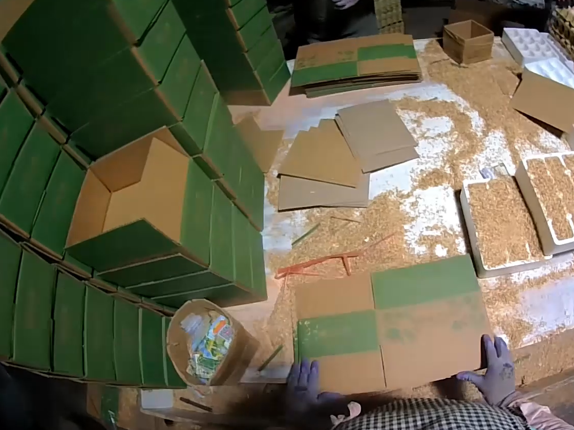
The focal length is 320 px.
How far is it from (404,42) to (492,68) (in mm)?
360

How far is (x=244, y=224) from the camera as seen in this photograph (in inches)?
30.63

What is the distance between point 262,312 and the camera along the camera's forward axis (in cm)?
77.1

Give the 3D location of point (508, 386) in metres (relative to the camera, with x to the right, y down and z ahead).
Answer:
(0.382, 0.331, 0.408)

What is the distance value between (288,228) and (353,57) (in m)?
0.69

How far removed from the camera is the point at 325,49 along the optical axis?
1076 millimetres

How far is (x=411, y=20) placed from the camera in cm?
246.7

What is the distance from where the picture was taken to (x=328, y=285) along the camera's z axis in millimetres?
731

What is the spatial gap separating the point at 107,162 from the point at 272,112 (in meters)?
0.68

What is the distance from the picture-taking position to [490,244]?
1.915ft

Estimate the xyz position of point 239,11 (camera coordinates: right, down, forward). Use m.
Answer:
(-0.186, -0.626, 0.834)

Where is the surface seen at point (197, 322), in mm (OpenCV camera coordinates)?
(-243, 274, 767)

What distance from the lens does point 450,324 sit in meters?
0.58

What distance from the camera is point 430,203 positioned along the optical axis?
751 millimetres

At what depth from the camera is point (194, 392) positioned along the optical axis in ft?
2.91
